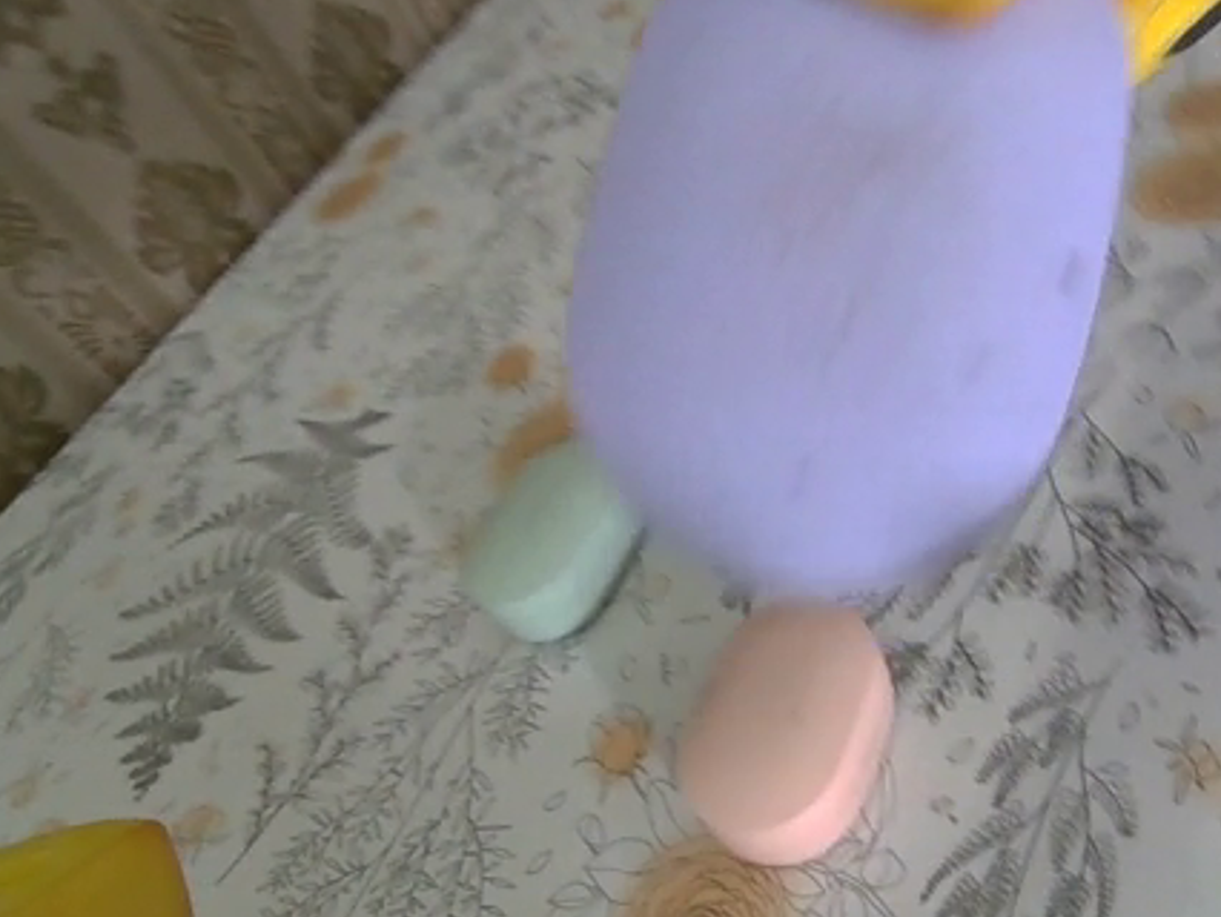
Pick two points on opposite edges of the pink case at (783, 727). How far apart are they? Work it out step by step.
True size ≈ 4.2 cm
Edge pixels: (706, 693), (879, 770)
Apparent size = √((879 - 706)² + (770 - 693)²) = 189 px
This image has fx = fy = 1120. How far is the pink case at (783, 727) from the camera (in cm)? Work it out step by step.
Depth = focal length × true size / apparent size = 1120 × 4.2 / 189 = 24.9 cm
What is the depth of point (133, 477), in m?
0.459
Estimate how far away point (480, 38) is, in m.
0.643
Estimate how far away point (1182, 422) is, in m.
0.287
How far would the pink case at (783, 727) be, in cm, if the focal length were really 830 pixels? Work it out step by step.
Depth = focal length × true size / apparent size = 830 × 4.2 / 189 = 18.4 cm
